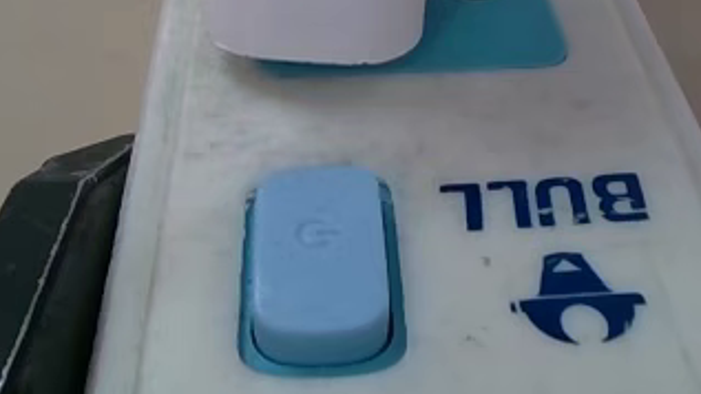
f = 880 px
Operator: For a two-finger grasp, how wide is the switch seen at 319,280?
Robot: I'd put it at 0.011 metres.
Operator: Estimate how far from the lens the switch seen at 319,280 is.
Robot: It's 0.069 metres away.
